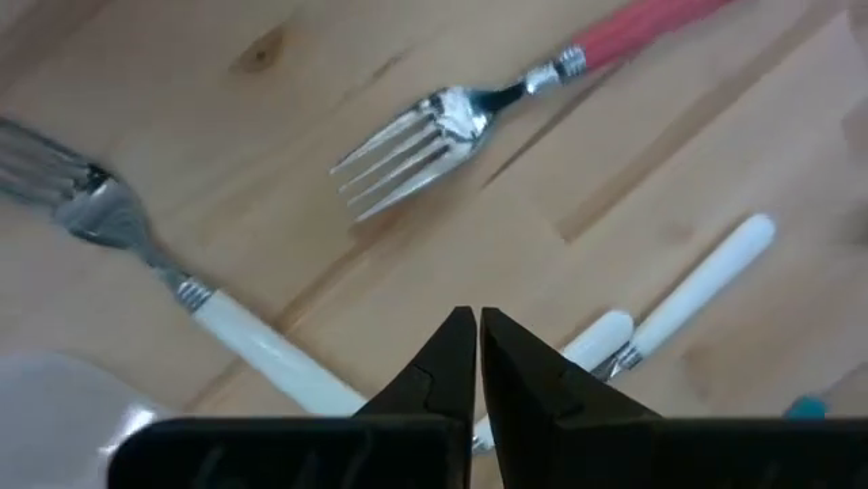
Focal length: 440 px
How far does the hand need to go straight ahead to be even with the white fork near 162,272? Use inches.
1.6
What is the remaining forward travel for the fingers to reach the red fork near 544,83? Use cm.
7.4
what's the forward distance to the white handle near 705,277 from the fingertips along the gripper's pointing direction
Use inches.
3.3
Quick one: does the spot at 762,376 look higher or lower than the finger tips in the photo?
lower
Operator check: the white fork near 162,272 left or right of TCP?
left
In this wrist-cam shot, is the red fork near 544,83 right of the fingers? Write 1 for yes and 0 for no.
1
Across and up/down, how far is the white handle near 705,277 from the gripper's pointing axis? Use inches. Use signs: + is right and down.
[+4.4, +1.0]
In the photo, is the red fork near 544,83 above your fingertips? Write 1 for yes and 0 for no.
1
